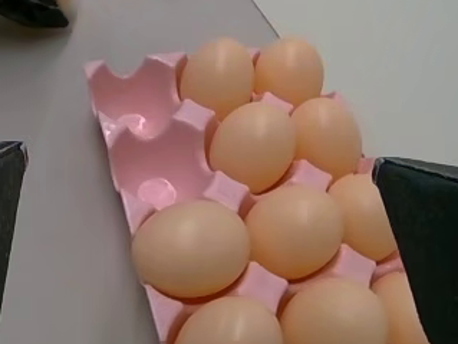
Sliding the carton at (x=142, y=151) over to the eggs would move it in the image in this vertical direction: down.
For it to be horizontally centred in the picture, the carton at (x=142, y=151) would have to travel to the right.
